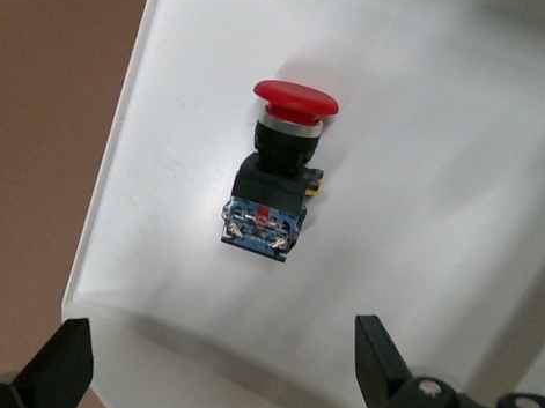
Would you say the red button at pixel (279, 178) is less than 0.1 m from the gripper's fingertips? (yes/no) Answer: yes
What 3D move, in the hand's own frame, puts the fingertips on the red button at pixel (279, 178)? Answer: 0.024 m to the right, 0.047 m up and 0.046 m forward
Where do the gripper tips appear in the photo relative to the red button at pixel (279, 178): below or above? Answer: below
